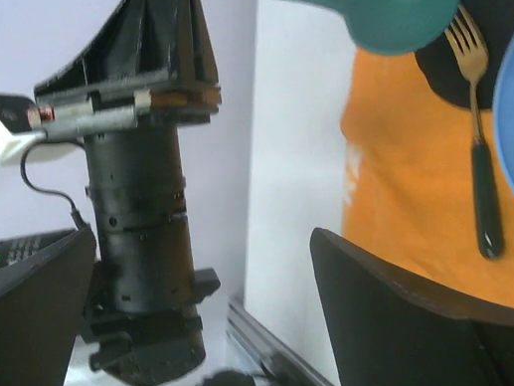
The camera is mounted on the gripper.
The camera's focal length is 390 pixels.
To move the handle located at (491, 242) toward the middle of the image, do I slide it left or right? Left.
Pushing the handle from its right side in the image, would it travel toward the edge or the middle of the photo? The middle.
